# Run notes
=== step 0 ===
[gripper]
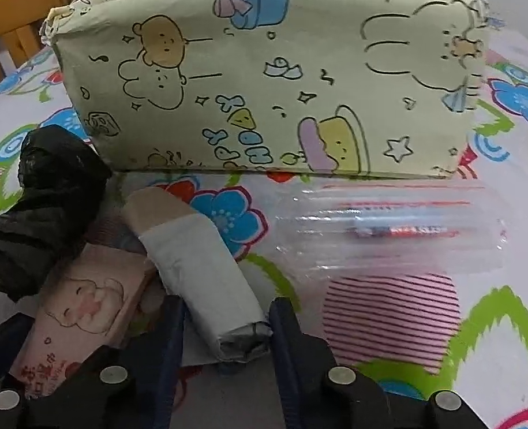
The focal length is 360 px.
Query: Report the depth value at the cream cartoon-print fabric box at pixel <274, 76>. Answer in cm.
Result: Roughly 14 cm.
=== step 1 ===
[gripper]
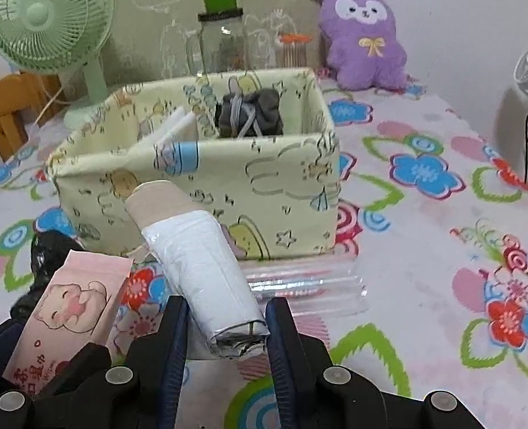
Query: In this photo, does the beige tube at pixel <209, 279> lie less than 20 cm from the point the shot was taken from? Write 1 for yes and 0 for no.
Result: 1
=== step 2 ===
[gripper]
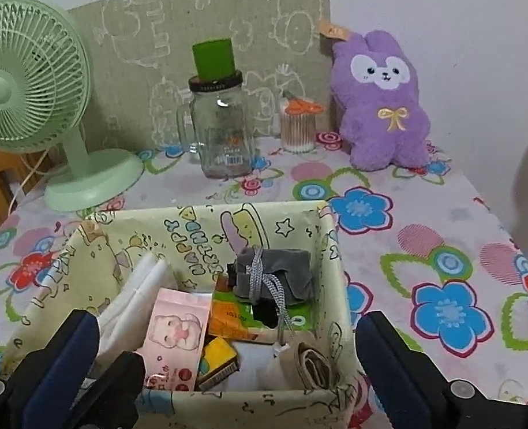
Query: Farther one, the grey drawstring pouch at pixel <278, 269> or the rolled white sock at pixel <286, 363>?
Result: The grey drawstring pouch.
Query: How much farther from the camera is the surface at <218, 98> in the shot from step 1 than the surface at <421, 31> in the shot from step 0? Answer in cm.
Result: 22 cm.
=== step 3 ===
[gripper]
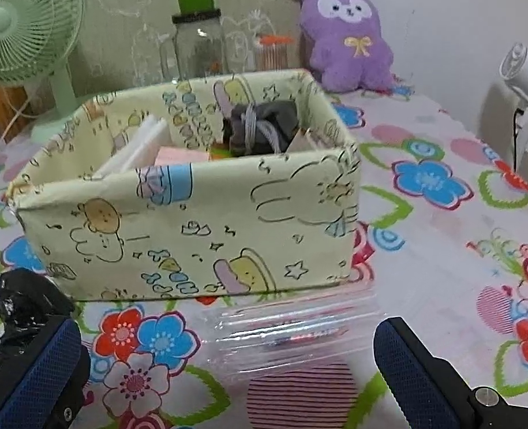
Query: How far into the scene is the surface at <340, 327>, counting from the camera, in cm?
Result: Roughly 20 cm.
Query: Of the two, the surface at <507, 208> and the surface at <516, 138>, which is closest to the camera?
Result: The surface at <507, 208>.
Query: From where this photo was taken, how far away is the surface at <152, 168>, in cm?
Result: Roughly 16 cm.
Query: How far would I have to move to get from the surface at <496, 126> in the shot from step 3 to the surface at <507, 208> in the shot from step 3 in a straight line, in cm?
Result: Roughly 63 cm.
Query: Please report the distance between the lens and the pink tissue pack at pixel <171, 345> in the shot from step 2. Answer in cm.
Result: Roughly 22 cm.
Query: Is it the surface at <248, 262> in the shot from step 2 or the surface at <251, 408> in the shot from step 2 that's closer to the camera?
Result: The surface at <251, 408> in the shot from step 2.
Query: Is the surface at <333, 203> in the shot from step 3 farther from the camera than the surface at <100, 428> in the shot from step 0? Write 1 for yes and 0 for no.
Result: 1
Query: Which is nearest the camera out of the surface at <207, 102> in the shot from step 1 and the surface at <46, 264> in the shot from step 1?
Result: The surface at <46, 264> in the shot from step 1.
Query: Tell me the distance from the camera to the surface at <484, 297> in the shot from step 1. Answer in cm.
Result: Roughly 21 cm.
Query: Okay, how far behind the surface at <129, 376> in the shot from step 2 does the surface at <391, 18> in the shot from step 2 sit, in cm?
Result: Roughly 39 cm.
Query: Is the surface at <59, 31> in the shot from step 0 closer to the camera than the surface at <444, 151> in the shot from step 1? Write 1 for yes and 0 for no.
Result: 1
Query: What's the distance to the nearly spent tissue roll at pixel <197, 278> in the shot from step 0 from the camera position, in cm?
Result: Roughly 12 cm.
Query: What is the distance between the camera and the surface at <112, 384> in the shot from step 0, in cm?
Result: Roughly 7 cm.
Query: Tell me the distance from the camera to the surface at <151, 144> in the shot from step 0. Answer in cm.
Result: Roughly 17 cm.
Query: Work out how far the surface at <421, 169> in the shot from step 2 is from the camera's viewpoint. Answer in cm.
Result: Roughly 47 cm.
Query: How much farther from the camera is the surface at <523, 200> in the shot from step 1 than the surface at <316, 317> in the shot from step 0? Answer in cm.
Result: 16 cm.
